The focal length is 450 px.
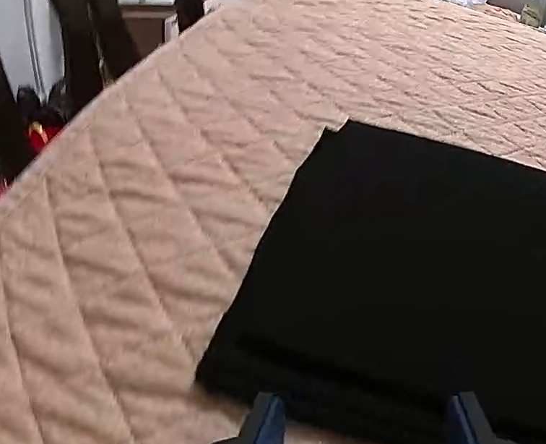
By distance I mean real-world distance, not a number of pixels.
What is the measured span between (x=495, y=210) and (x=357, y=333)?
10.7 centimetres

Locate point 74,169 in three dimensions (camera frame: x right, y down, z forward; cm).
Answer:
(-10.3, -2.9, 21.1)

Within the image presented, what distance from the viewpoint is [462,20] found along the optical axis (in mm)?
518

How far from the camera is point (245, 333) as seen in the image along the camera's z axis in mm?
143

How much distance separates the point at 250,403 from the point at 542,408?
96mm

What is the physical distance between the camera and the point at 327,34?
0.388 meters

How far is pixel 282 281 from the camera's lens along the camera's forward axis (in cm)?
16.0

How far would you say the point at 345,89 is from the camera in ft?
0.973

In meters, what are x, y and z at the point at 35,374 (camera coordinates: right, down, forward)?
(-0.083, 0.046, 0.129)

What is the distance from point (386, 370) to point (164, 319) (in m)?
0.077

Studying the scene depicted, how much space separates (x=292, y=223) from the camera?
0.186m

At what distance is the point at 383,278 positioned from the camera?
0.161 m

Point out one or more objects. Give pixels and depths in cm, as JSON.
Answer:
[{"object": "peach quilted cover", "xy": [81, 296], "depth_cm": 15.5}, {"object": "table", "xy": [188, 139], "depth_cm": 23.4}]

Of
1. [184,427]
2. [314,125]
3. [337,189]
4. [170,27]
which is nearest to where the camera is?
[184,427]

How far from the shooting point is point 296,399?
0.125 meters

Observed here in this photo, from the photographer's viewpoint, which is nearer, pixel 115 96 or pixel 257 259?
pixel 257 259

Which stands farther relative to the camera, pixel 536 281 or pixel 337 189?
pixel 337 189

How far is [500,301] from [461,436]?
0.080 m
